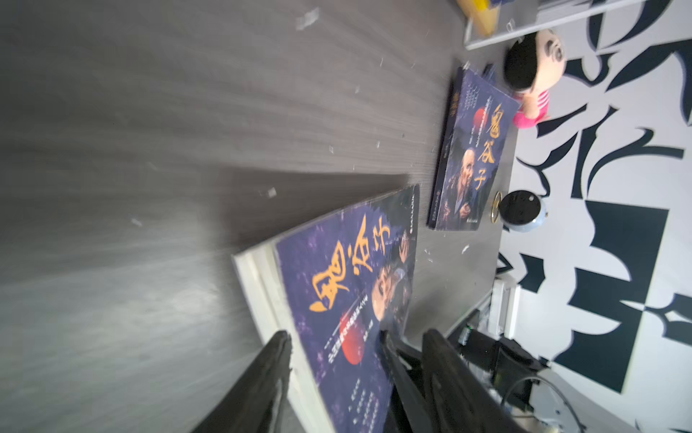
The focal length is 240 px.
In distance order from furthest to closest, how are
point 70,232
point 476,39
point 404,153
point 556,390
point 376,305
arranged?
point 556,390
point 476,39
point 404,153
point 376,305
point 70,232

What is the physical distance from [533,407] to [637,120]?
2.049 feet

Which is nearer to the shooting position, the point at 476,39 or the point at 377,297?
the point at 377,297

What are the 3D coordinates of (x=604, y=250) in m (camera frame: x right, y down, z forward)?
(0.615, 0.102, 0.596)

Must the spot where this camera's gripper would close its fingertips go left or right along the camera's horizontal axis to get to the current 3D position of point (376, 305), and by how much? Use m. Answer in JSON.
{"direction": "right", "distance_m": 0.020}

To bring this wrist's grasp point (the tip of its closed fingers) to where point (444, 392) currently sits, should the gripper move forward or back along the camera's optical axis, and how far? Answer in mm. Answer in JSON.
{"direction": "back", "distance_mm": 21}

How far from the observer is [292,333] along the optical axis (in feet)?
0.44

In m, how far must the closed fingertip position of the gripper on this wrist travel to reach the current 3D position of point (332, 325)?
0.07

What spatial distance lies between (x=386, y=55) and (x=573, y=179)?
67.2 cm

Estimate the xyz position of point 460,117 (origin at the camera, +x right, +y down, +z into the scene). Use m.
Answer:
(0.141, -0.113, 0.327)

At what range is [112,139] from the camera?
11.1cm

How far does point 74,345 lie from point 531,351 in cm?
94.1

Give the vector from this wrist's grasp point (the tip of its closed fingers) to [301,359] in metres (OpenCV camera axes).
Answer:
(-0.030, 0.030, 0.043)

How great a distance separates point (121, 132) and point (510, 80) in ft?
1.98

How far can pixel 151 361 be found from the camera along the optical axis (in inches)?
5.32

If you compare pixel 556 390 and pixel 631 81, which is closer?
pixel 556 390

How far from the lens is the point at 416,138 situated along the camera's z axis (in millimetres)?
296

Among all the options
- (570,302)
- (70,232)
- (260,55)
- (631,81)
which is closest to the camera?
(70,232)

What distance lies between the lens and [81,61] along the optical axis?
101mm

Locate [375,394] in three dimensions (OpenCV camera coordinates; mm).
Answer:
(16, 137, 189)

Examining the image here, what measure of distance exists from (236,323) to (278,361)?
0.11 meters

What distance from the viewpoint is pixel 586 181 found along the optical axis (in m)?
0.61

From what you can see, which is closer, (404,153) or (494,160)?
(404,153)

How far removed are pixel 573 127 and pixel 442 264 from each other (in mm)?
547

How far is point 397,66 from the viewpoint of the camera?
25.0cm

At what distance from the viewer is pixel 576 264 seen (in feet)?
2.08

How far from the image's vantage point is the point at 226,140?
0.14 meters
